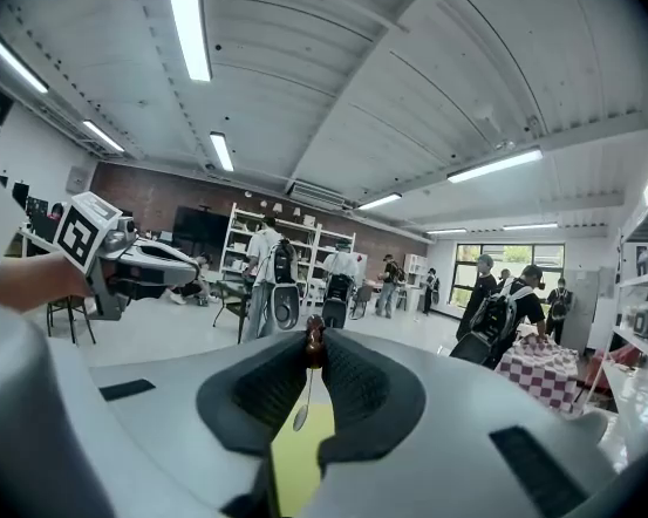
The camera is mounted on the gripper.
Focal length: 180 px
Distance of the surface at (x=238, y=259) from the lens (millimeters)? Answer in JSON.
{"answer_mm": 3564}

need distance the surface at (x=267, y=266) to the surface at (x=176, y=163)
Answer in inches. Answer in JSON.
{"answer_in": 158.2}

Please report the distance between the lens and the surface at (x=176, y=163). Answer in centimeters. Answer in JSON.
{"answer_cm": 309.6}

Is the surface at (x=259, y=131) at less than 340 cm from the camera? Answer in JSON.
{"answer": true}

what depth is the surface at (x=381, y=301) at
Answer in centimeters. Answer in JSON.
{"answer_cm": 419.9}

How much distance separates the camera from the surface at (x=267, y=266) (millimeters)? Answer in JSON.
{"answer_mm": 1679}

